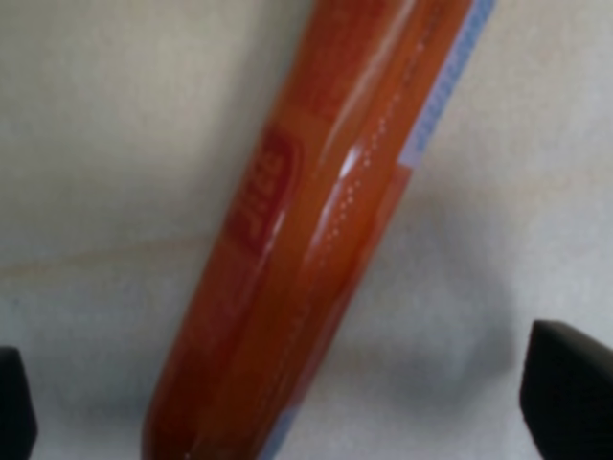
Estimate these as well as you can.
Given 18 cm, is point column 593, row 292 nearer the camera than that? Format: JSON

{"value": true}

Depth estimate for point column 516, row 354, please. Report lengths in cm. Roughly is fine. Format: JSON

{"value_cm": 13}

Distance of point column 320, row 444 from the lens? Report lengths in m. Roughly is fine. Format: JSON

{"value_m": 0.13}

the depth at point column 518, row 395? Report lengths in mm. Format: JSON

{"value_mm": 131}

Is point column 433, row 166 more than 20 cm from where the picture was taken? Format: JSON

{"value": false}

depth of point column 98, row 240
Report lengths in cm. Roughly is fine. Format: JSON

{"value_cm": 12}

